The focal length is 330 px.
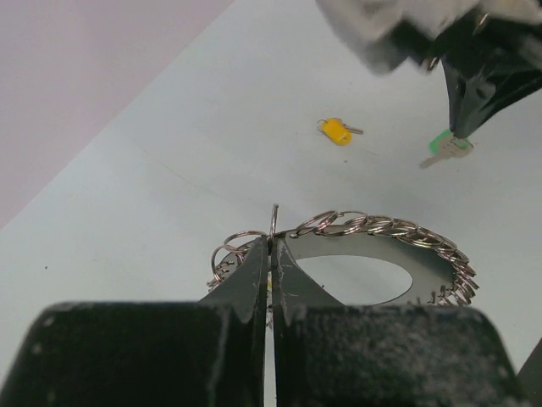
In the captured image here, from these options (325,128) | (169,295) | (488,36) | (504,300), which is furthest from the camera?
(325,128)

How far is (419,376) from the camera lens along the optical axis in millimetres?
30

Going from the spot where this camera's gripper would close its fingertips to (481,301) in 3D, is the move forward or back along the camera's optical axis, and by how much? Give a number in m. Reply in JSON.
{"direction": "forward", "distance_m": 0.142}

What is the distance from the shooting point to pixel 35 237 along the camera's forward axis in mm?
539

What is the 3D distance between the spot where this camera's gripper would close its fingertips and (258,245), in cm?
1.7

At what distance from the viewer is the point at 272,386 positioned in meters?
0.104

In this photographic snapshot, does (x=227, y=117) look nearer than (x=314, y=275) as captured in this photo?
No

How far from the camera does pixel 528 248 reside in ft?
0.982

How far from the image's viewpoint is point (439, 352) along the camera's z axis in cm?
3.2

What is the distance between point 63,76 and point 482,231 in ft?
2.088

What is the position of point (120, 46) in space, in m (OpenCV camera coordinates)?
(-0.269, -0.280, 0.576)

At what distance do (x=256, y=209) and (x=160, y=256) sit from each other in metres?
0.143

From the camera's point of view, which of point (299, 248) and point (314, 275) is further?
point (314, 275)

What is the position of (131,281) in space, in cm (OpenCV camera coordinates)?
(-18.7, 10.0, 43.3)

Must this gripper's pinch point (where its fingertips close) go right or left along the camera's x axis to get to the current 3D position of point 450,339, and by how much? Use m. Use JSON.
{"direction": "right", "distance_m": 0.019}

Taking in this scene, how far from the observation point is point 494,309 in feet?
0.936

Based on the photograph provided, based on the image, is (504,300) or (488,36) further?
(504,300)

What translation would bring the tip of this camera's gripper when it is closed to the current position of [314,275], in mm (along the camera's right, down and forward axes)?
(46, 58, 208)

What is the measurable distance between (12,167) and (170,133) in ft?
0.900

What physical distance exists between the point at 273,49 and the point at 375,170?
312 mm

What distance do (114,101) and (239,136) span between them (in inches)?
11.30

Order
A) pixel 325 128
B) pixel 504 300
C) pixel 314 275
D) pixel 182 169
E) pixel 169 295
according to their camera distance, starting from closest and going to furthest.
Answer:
pixel 504 300
pixel 314 275
pixel 169 295
pixel 325 128
pixel 182 169

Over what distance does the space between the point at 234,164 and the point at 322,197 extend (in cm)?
14.6

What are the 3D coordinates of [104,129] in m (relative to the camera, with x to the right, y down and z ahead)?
(-0.321, -0.145, 0.622)

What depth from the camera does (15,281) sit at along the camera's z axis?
504 mm

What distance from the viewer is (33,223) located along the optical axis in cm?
56.0

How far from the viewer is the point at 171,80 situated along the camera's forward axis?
0.624 metres
